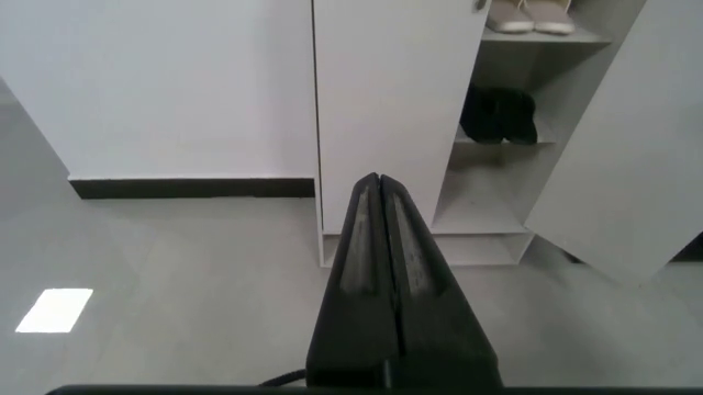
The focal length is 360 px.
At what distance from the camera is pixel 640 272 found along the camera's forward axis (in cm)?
66.4

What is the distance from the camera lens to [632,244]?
2.140 ft

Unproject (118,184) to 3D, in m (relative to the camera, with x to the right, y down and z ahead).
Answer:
(-0.634, -0.051, 0.979)

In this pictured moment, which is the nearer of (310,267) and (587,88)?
(587,88)

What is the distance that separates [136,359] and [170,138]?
50.9 centimetres

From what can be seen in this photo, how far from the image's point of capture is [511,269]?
0.899 metres

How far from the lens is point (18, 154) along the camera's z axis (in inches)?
45.23

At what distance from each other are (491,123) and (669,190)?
309mm

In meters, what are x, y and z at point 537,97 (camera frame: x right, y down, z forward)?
(0.417, -0.234, 0.782)

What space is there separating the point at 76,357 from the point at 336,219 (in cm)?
58.4

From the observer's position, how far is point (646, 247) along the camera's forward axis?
63.6cm

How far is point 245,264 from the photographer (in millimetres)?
874

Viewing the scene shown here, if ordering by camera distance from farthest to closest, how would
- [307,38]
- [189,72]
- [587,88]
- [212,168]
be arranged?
[212,168], [189,72], [587,88], [307,38]

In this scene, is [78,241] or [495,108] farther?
[78,241]

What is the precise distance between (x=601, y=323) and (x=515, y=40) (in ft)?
2.133

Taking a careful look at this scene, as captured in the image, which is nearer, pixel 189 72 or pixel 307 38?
pixel 307 38

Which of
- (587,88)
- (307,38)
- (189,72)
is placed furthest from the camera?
(189,72)

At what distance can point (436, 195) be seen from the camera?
71.7 centimetres

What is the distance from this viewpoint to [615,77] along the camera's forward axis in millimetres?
558

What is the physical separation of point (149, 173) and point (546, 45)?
1019 mm

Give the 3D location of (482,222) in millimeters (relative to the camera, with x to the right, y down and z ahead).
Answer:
(309, 44, 823)

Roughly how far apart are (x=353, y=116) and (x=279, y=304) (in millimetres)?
459

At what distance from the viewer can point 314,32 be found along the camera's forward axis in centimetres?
48.0
